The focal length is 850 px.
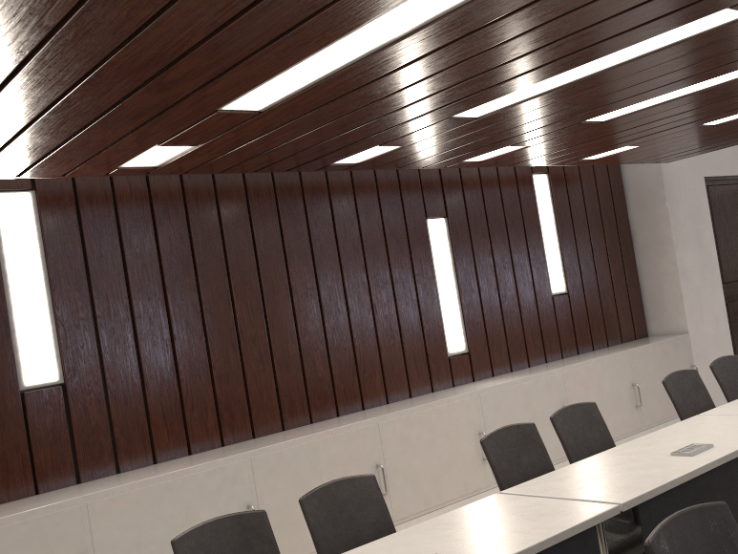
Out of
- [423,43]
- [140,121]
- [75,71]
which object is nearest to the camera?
[75,71]

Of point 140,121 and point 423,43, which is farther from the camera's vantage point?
point 140,121

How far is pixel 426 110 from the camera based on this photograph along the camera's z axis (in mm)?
4005

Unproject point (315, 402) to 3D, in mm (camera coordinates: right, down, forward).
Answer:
(-352, 828, 5580)

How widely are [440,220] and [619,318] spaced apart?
7.56ft

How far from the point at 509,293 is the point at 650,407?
1635 millimetres

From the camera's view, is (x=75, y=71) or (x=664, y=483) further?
(x=664, y=483)

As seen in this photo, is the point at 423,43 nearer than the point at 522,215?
Yes

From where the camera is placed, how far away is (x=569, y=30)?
121 inches

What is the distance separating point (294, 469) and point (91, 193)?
6.44ft

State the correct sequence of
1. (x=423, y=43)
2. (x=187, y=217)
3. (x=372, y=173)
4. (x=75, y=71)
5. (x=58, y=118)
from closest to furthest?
(x=75, y=71) < (x=423, y=43) < (x=58, y=118) < (x=187, y=217) < (x=372, y=173)

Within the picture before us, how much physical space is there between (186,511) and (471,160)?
2.95m

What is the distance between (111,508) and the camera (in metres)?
4.25

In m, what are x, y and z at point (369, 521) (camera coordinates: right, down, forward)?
(0.00, 0.96, 3.32)

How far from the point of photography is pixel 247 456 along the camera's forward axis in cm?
476

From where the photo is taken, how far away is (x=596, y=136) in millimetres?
5541

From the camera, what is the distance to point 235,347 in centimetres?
527

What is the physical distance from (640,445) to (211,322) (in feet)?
8.66

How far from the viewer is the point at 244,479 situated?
15.5ft

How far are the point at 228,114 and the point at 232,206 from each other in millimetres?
1916

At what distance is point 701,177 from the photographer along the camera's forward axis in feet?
26.9

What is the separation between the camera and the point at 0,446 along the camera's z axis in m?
4.35

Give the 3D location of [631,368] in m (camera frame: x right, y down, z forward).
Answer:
(2.22, 0.77, 7.11)
